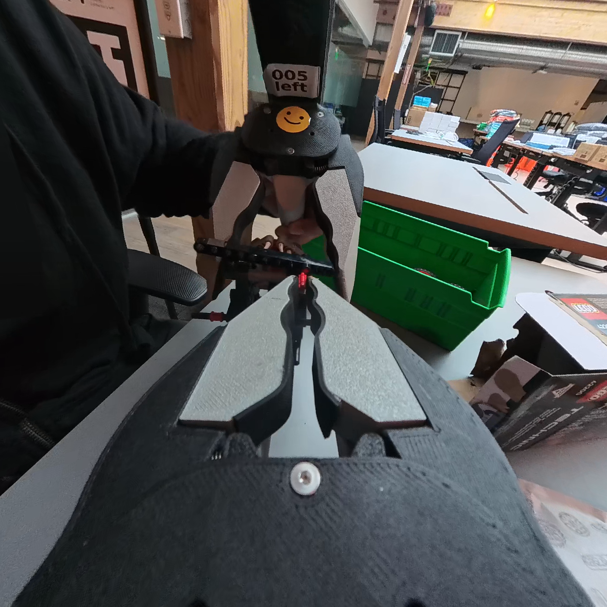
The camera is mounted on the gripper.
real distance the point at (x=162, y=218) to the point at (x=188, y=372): 96.1 inches
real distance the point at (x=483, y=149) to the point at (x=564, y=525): 139.9 inches
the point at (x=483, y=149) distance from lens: 107.4 inches
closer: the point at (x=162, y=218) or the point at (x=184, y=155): the point at (x=184, y=155)
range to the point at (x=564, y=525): 8.5 inches
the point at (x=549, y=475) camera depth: 10.0 inches
